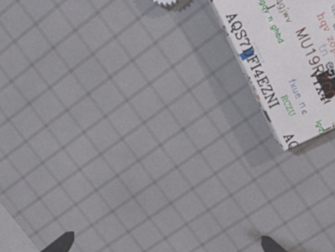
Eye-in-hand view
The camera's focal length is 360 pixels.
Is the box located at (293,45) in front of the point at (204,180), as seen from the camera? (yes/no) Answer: yes
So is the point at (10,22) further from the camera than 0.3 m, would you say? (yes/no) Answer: no
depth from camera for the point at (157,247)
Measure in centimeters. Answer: 26.7 cm
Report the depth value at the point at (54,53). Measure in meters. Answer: 0.248 m
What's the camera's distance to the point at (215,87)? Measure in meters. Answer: 0.242 m
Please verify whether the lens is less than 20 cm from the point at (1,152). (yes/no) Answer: no
